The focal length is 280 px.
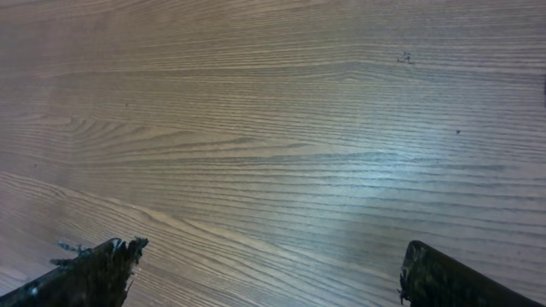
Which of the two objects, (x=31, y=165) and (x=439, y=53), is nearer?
(x=439, y=53)

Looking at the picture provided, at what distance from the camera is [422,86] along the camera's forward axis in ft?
0.947

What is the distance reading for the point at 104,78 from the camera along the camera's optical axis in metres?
0.486

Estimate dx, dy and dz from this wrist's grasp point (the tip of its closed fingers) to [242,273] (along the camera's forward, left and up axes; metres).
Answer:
(0.236, 0.033, -0.111)

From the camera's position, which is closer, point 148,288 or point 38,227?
point 148,288

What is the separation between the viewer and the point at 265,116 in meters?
0.352

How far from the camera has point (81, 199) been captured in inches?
18.01

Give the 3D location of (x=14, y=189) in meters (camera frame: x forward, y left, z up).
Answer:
(0.534, 0.500, -0.074)

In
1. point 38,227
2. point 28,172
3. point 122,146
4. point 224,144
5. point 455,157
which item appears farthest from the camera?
point 28,172

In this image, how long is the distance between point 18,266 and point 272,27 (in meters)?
0.599

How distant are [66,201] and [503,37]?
643 millimetres

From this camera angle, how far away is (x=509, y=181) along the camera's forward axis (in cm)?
24.8

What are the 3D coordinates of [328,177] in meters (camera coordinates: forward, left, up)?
(0.310, -0.065, -0.029)

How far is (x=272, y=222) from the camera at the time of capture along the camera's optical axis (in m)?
0.327

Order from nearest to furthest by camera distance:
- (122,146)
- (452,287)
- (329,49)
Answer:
(452,287) → (329,49) → (122,146)

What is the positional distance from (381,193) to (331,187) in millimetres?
52

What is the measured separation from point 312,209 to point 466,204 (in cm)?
14.7

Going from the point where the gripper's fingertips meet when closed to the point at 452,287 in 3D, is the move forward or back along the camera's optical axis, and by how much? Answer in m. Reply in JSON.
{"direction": "back", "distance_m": 0.023}

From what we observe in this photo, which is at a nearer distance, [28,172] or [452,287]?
[452,287]

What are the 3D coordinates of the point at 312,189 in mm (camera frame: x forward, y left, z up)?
(315, -48, -43)

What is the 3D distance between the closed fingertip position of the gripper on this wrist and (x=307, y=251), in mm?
228

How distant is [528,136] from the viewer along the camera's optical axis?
249mm

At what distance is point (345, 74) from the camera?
322 millimetres

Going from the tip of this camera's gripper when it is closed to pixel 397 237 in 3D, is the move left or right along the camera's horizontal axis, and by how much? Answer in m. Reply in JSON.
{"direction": "right", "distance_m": 0.126}

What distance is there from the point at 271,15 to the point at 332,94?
0.477ft

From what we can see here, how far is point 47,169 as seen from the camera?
1.658 ft

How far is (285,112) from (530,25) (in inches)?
9.96
